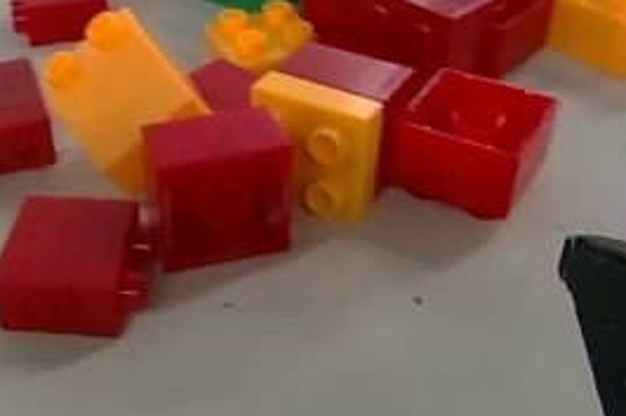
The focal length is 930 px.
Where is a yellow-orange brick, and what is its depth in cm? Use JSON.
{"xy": [109, 85], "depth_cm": 23.5}
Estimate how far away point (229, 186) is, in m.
0.21
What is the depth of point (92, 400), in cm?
18.9
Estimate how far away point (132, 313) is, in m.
0.21
